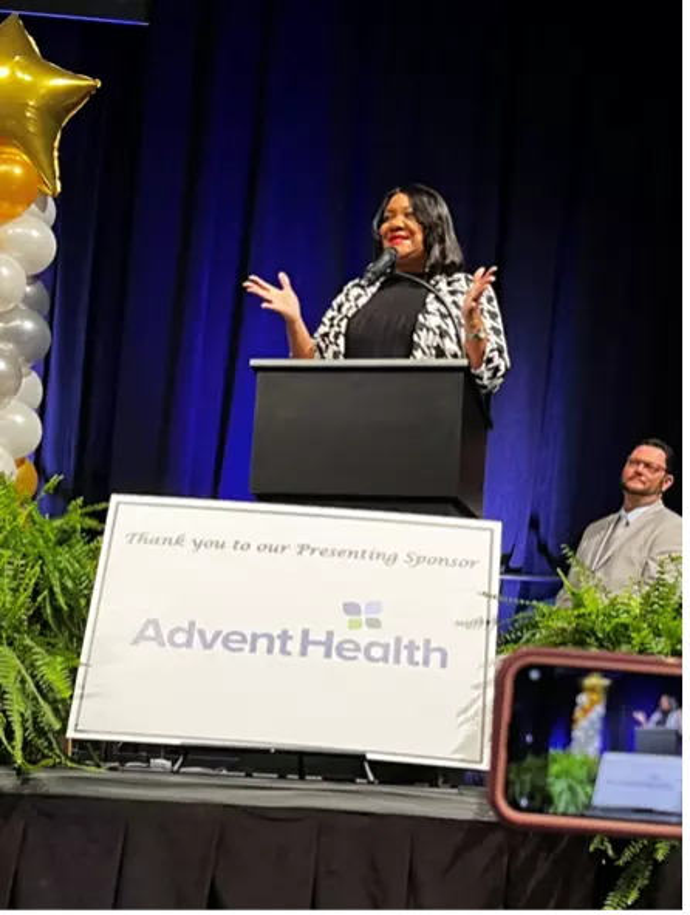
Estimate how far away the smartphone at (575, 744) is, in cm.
87.7
